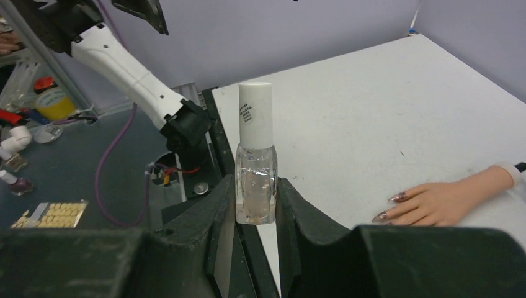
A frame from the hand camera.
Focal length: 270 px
Seen from the camera, does reaching the polish bottle at x=15, y=161 from its right put the hand between the white cap at x=254, y=91 and the polish bottle at x=15, y=161?
yes
With x increasing to the right across the image, is the x-coordinate of the tape measure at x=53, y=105 less than that of the white cap at x=254, y=91?
yes
In top-left-origin pixel coordinates, is the y of the polish bottle at x=15, y=161 minus the y of the tape measure positive or negative?
positive
Were the two exactly the same model, which would appear tinier in this gripper's view, the white cap at x=254, y=91 or the polish bottle at x=15, y=161?
the polish bottle
Would the white cap at x=254, y=91 need a longer hook than the tape measure to pull it in to the camera?
no
